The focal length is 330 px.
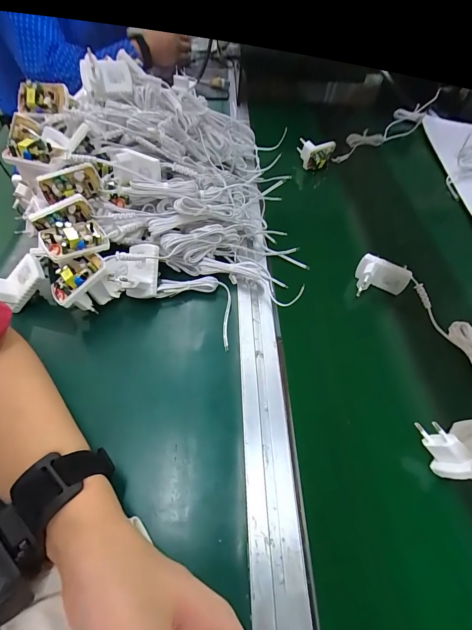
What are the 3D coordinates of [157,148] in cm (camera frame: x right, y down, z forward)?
(-10.3, -21.7, 42.4)

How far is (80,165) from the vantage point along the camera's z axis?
337 mm

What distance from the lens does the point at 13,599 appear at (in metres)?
0.185

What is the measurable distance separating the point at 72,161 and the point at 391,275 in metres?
0.381

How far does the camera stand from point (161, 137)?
1.373 feet

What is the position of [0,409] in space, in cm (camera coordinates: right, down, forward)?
(-16.4, 6.6, 22.7)

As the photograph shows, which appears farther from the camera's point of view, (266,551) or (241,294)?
(241,294)

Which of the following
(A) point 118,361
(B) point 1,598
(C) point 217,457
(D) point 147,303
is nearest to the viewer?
(B) point 1,598

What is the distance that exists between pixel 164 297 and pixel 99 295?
2.77 inches

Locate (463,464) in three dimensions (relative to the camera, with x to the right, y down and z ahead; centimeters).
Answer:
(18.2, 11.9, 26.0)

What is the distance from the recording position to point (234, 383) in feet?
1.060

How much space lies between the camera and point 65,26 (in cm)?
68.0

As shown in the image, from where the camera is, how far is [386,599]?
405mm

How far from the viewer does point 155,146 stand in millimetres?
422

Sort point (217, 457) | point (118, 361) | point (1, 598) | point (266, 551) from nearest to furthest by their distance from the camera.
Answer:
point (1, 598) → point (266, 551) → point (217, 457) → point (118, 361)

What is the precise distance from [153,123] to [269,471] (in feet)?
1.367

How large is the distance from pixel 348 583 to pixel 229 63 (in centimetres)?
108.7

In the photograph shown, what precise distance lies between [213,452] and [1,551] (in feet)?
0.499

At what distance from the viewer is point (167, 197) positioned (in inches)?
15.29

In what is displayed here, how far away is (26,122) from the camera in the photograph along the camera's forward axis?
1.297 ft

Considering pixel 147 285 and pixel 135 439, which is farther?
pixel 147 285

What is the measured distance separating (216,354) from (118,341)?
0.108 m
